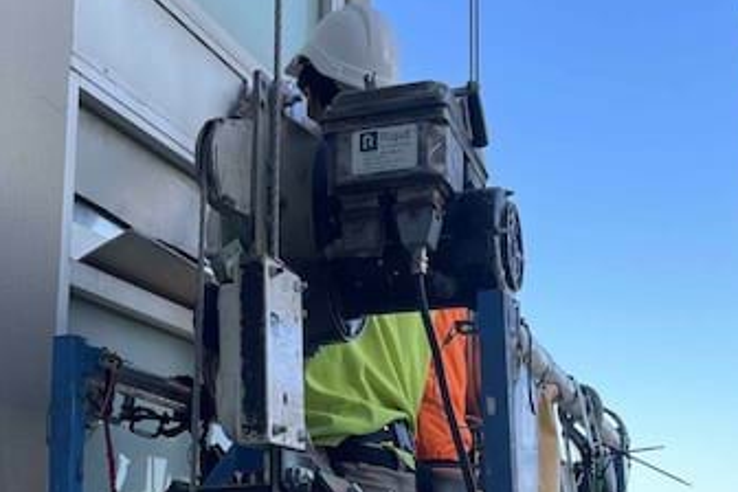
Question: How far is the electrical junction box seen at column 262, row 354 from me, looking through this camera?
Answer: Approx. 76.3 inches

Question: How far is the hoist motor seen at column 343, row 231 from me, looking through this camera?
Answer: Approx. 85.5 inches

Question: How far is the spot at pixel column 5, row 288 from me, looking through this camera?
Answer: Approx. 96.2 inches

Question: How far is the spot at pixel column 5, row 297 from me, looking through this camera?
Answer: Approx. 96.2 inches

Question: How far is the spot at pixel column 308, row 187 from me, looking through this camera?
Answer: Approx. 87.0 inches

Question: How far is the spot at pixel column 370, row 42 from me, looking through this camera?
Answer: Approx. 101.9 inches

